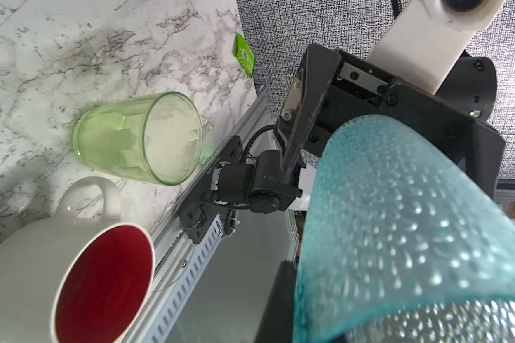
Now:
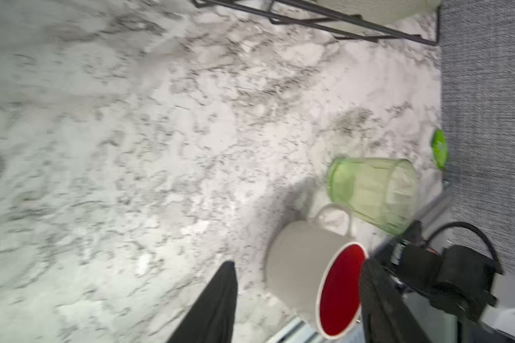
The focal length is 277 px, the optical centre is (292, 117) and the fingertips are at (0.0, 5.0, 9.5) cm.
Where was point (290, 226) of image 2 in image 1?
[4, 244]
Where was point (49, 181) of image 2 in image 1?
out of view
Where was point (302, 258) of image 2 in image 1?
[23, 285]
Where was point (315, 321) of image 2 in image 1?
out of view
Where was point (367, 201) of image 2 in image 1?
[128, 160]
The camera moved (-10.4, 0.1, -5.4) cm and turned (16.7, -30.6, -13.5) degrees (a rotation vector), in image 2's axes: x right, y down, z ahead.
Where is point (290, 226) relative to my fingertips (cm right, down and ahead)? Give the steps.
Match in image 1: (4, 244)
Lens distortion: small
Without the rotation = (4, 244) rotated by (-16.7, 30.6, 13.5) degrees = (175, 249)
Parallax in x = 175 - 290 = -115 px
Pixels from centre = 175 - 292 = -117 px
Depth = (focal length * move right - pixels from centre * move ahead) / parallax = (277 * (-10.4) - (-117) * (-5.4)) / (-115) = (-2880.8 - 631.8) / (-115) = -3512.6 / (-115) = 30.5 cm
Right of the camera ≈ -0.2 cm
Down from the camera ≈ 11.2 cm
Offset = (right, down, depth) - fingertips = (-0.2, 11.2, 30.5) - (0.0, 5.0, 9.5) = (-0.2, 6.2, 21.0) cm
Would the fingertips close on that exact spot? no
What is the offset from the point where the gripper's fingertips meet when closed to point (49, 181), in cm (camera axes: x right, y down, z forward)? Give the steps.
Match in image 1: out of view, so can't triangulate
Depth ≈ 17.6 cm
Right of the camera ≈ -15.5 cm
Down from the camera ≈ 3.8 cm
Offset = (right, down, depth) - fingertips = (-15.5, 3.8, 17.6) - (0.0, 5.0, 9.5) = (-15.5, -1.2, 8.1) cm
Would the fingertips close on that exact spot? no
